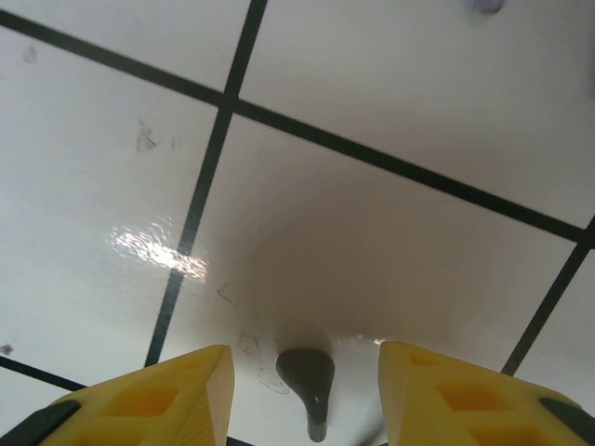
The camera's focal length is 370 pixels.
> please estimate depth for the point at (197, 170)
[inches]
Roughly 3.8 inches from the viewpoint.
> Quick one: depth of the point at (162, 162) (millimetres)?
It's about 97 millimetres away.
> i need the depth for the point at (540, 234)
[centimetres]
Roughly 9.5 centimetres from the viewpoint.
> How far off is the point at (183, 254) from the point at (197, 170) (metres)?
About 0.024 metres, straight-line.
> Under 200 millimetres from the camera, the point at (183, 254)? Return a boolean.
true
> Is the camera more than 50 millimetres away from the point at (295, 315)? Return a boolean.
true
